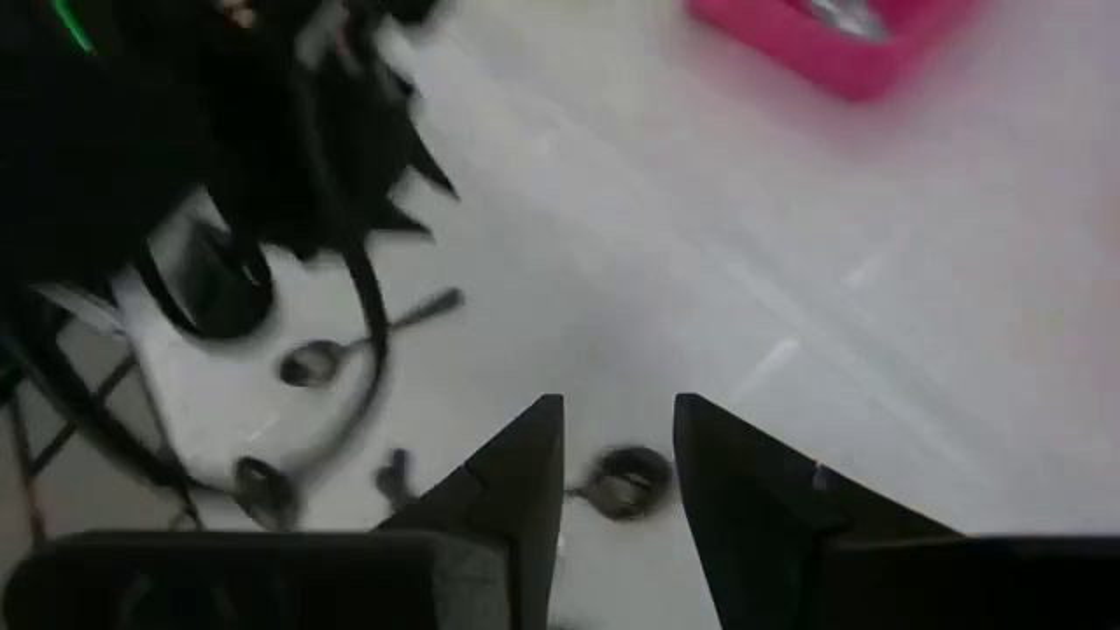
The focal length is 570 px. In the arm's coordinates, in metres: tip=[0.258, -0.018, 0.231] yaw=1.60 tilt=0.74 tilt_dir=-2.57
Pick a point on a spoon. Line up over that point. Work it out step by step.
Spoon: pixel (308, 366)
Spot straight below the gripper: (765, 448)
Error right in the image ≈ -0.338 m
Error up in the image ≈ 0.068 m
Image right, in the arm's axes = (cos(yaw), sin(yaw)) = (cos(1.60), sin(1.60)) = (-0.029, 1.000)
Image up, in the arm's axes = (-sin(yaw), cos(yaw)) = (-1.000, -0.029)
Move = error right · image right + error up · image up = -0.338 · (-0.029, 1.000) + 0.068 · (-1.000, -0.029) = (-0.058, -0.340) m
Goal = tip + move = (0.258, -0.018) + (-0.058, -0.340) = (0.200, -0.358) m
Length of the move = √((-0.058)² + (-0.340)²) = 0.345 m
Lined up before the move (within 0.02 m)? 0.345 ≥ 0.02, so no
